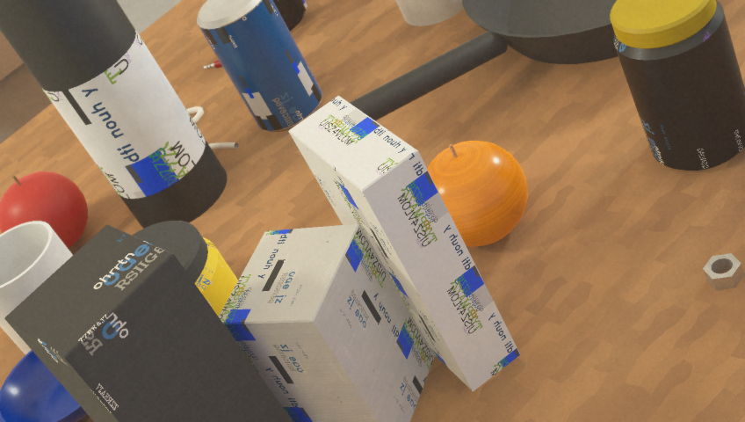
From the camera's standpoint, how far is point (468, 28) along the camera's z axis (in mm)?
1031

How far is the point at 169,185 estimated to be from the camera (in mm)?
959

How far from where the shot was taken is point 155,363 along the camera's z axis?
0.603m

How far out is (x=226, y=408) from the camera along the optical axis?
640 mm

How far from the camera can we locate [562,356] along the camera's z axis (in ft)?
2.280

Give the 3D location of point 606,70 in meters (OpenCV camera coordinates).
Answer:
(0.181, -0.109, 0.896)

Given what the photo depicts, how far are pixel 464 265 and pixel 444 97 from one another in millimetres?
328

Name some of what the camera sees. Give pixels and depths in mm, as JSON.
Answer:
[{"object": "nut", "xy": [722, 265], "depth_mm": 690}, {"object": "box", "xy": [408, 236], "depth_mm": 633}]

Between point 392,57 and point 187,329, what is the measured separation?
1.625 ft

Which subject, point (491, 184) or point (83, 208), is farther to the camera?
point (83, 208)

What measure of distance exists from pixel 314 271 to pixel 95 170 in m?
0.531

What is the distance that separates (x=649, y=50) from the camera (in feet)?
2.336

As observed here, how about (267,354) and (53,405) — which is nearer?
(267,354)

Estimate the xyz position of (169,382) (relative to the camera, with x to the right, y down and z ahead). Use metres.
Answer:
(-0.108, 0.091, 0.611)

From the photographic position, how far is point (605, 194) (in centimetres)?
78.8

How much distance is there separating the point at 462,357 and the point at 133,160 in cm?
37.6

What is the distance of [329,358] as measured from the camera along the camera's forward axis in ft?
2.108
